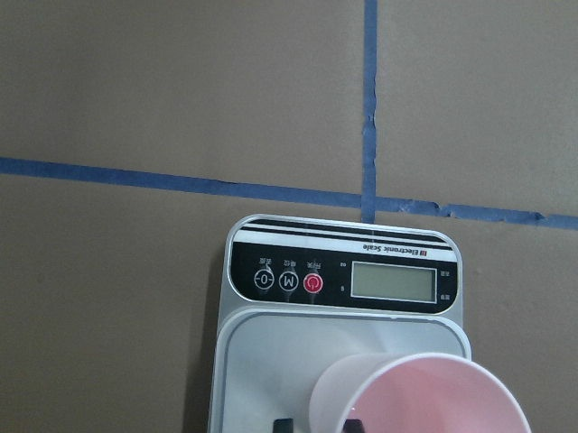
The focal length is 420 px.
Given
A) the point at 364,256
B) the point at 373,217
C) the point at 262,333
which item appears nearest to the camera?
the point at 262,333

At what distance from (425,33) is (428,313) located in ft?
0.661

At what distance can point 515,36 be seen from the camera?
0.319 metres

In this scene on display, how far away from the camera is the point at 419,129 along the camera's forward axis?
0.970 ft

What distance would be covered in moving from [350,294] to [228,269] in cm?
7.4

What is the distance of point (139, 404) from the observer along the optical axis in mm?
243

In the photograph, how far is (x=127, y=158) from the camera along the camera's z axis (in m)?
0.265

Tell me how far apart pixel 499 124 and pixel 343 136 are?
11.8 cm

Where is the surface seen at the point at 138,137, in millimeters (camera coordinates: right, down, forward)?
(-96, -52, 268)

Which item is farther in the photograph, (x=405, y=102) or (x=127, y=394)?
(x=405, y=102)

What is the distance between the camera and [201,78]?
0.280 m

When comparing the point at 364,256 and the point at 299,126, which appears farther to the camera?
the point at 299,126

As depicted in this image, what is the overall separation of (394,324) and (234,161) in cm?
14.1

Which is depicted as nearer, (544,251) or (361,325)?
(361,325)

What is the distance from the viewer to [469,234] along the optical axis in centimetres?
28.8

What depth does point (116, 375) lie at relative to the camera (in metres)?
0.243

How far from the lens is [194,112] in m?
0.275

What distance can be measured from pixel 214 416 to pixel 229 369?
25 mm

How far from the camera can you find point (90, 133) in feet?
0.866

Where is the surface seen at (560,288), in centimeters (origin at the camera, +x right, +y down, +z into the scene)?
(18.9, 4.8, 29.2)

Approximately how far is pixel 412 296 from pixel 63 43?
0.273m

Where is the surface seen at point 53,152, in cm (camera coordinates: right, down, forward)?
(-14.6, -4.1, 25.9)

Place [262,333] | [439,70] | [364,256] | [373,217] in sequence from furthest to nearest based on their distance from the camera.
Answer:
[439,70] > [373,217] > [364,256] > [262,333]
